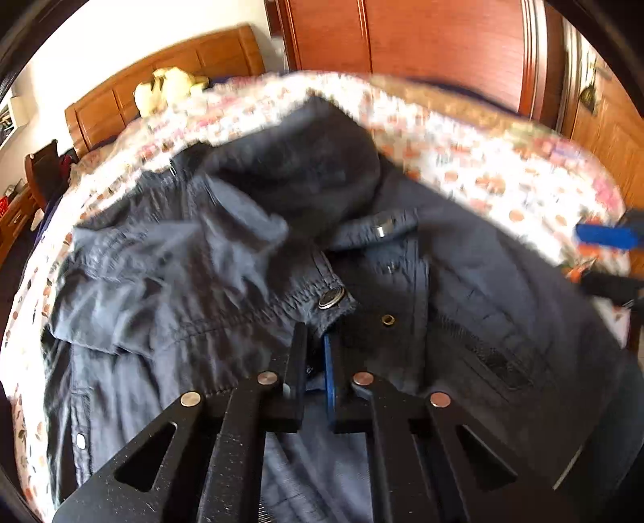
Determine whether the pale yellow plush toy is positioned farther from the camera than point (x=129, y=198).
Answer: yes
What is the Euclidean distance between point (x=151, y=288) and point (x=494, y=303)? (Unit: inches) A rough figure will do.
Answer: Roughly 11 inches in a straight line.
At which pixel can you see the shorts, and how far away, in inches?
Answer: I don't see any shorts in this image.
